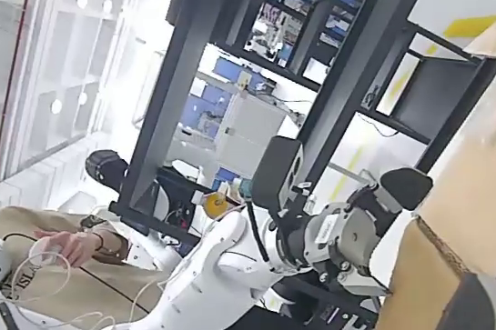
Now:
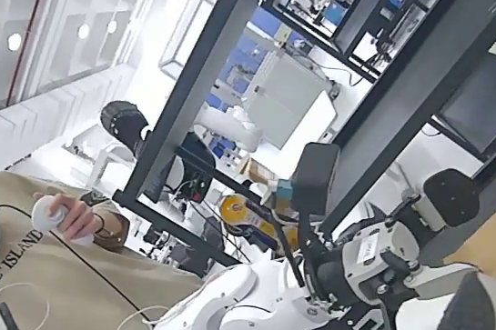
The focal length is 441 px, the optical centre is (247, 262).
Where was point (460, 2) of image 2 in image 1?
[379, 5]
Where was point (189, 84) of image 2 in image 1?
[163, 99]
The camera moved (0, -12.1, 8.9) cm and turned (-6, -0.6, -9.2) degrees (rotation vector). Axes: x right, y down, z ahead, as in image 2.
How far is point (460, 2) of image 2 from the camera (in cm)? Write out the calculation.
In image 1: (379, 5)
Lens distortion: too large to triangulate
Depth by eye ≈ 71.5 cm
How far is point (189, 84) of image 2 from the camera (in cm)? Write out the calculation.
In image 1: (163, 99)
Lens distortion: too large to triangulate
Depth by eye ≈ 64.5 cm
